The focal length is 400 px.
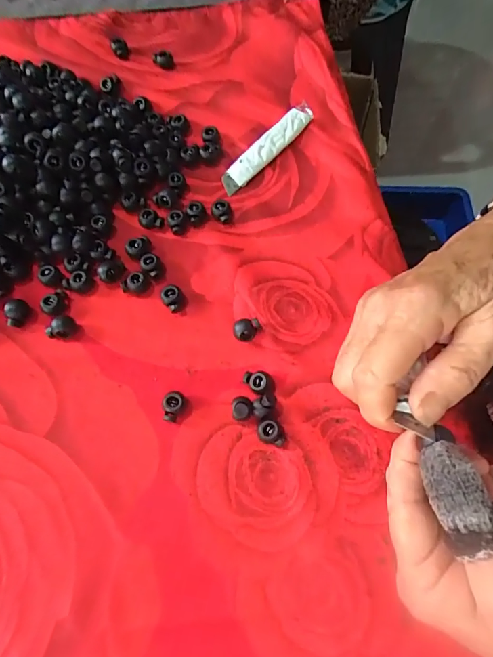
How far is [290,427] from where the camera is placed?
25.4 cm

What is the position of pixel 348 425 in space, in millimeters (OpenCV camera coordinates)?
(65, 61, 254)

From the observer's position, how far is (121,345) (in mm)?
274

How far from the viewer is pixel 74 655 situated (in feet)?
0.670

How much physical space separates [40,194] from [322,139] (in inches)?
9.10

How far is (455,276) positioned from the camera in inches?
7.44

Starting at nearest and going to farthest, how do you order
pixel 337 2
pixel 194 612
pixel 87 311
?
pixel 194 612
pixel 87 311
pixel 337 2

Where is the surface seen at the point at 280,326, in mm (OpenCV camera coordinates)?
(23, -2, 274)

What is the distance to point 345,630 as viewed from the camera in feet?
0.692

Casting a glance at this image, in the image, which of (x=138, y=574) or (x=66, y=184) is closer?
(x=138, y=574)

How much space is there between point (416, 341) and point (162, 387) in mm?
162

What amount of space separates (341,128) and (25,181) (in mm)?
260

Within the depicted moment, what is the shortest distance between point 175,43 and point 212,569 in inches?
17.66

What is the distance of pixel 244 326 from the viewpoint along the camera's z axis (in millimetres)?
265

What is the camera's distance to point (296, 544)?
0.230 m

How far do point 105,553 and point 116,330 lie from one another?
0.445ft

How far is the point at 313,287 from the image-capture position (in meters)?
0.289

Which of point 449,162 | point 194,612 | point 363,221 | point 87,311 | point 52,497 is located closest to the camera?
point 194,612

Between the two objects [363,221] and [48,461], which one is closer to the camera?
[48,461]

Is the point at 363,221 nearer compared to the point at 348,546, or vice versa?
the point at 348,546

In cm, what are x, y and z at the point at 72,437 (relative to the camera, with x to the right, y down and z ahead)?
(-11.0, 6.9, 25.2)

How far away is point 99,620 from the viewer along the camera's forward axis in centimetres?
21.1

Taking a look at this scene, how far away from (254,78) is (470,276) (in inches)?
11.98
